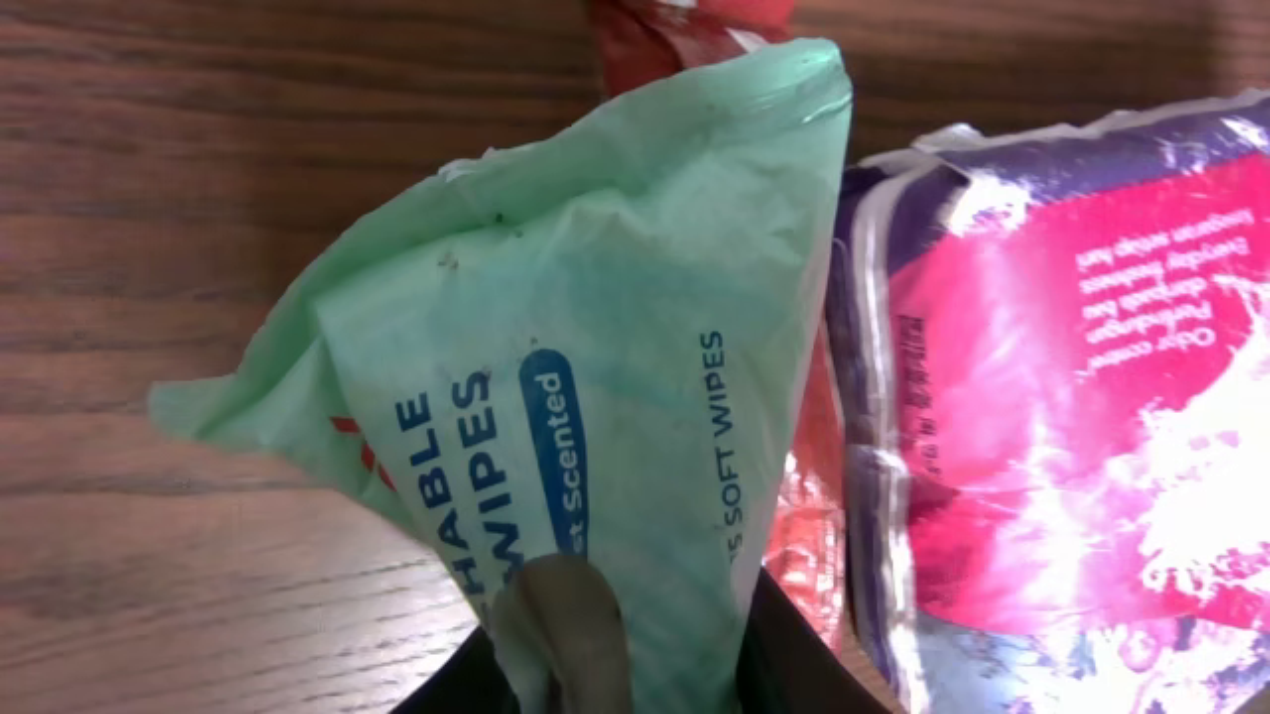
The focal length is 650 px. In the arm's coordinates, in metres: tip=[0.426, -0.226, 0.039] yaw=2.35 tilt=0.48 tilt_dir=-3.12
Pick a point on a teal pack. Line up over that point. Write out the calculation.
Teal pack: at (544, 330)
Where the gripper would land: (633, 585)
Offset right in the image ≈ -0.017 m
Offset up in the image ≈ 0.039 m
Image right, in the arm's axes = (cos(yaw), sin(yaw)) = (cos(2.35), sin(2.35)) = (-0.703, 0.711)
Image up, in the arm's axes = (-sin(yaw), cos(yaw)) = (-0.711, -0.703)
Move = offset right × image right + offset up × image up = -0.017 × (-0.703, 0.711) + 0.039 × (-0.711, -0.703) = (-0.016, -0.040) m
Target = tip + move = (0.426, -0.226) + (-0.016, -0.040) = (0.410, -0.266) m
Distance to move = √((-0.016)² + (-0.040)²) = 0.043 m
Lined up before moving (within 0.02 m)? 0.043 ≥ 0.02, so no
